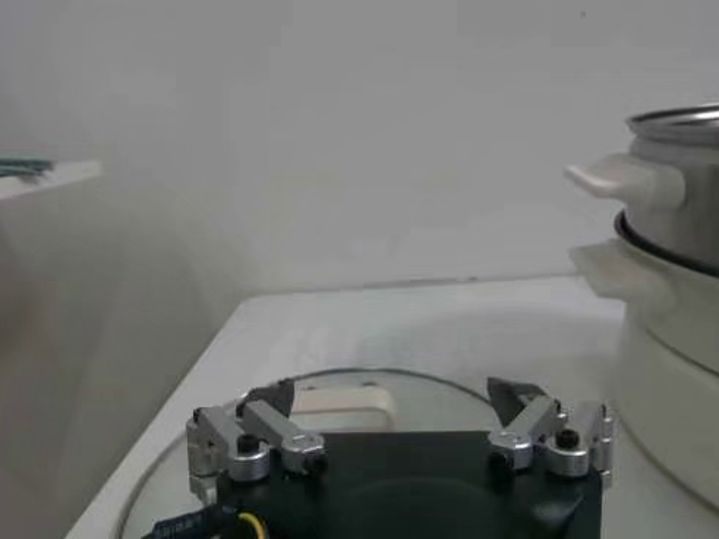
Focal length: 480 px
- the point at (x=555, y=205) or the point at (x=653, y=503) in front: The point at (x=653, y=503)
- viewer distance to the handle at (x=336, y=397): 30 cm
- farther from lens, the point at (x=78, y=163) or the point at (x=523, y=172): The point at (x=523, y=172)
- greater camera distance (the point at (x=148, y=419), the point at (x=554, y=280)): The point at (x=148, y=419)
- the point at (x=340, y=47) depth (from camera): 58 cm
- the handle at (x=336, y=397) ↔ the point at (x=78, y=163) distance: 41 cm
